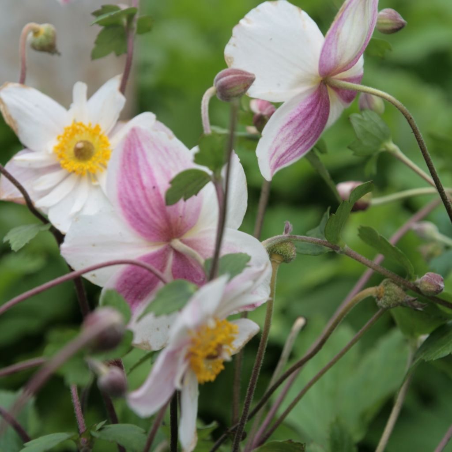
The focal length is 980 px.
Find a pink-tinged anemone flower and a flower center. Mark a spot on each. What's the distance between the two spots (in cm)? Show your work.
Pink-tinged anemone flower: at (157, 221), depth ≈ 33.1 cm
Flower center: at (211, 349), depth ≈ 30.1 cm
Offset in the image plane ≈ 4.4 cm
Depth offset = 33.1 - 30.1 = 3.0 cm
Straight-line distance = √(offset in the image plane² + depth offset²) = √(4.4² + 3.0²) = 5.3 cm
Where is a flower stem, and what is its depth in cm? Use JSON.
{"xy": [224, 192], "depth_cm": 30.1}
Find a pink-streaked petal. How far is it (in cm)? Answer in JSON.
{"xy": [151, 185], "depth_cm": 32.8}
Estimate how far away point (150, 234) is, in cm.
33.1
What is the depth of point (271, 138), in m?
0.351
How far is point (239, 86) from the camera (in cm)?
31.9
